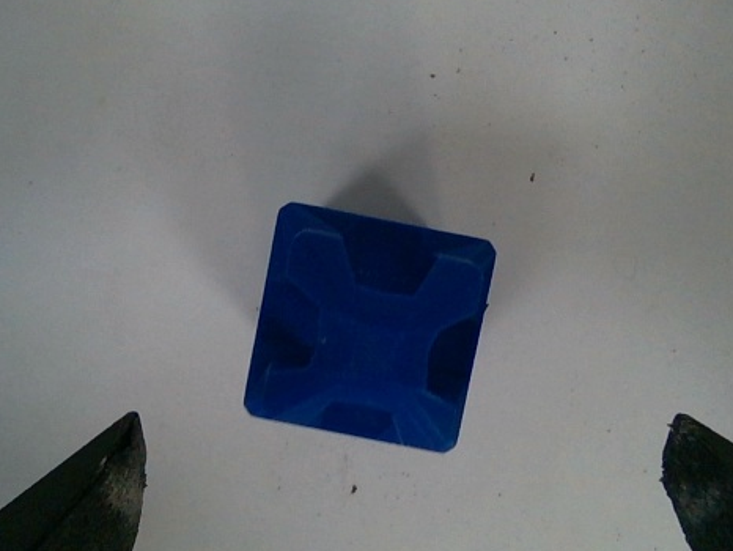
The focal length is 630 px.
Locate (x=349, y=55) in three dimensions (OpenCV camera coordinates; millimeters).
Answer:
(-5, -71, 203)

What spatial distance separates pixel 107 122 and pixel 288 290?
0.381ft

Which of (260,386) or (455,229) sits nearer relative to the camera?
(260,386)

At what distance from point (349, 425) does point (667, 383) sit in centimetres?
12.9

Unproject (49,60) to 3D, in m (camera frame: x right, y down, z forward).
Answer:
(-0.104, -0.070, 0.201)

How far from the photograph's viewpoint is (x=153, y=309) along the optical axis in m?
0.203

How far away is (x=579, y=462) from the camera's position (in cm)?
20.7

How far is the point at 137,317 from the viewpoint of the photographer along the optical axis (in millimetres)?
203

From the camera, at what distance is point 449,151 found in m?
0.204

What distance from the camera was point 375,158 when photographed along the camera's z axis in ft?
0.667

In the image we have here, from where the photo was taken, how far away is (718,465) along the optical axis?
0.291 feet

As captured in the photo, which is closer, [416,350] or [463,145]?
[416,350]

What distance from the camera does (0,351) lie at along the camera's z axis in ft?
0.663

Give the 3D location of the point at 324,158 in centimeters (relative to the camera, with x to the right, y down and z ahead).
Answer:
(-1.4, -3.8, 20.3)

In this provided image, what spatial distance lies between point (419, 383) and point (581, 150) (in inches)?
4.62

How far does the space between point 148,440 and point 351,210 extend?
0.101 metres

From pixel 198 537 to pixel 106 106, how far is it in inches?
5.74

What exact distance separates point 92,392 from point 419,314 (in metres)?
0.132

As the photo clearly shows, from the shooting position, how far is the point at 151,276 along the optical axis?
20.3 cm

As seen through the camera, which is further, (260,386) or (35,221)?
(35,221)

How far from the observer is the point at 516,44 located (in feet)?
0.670
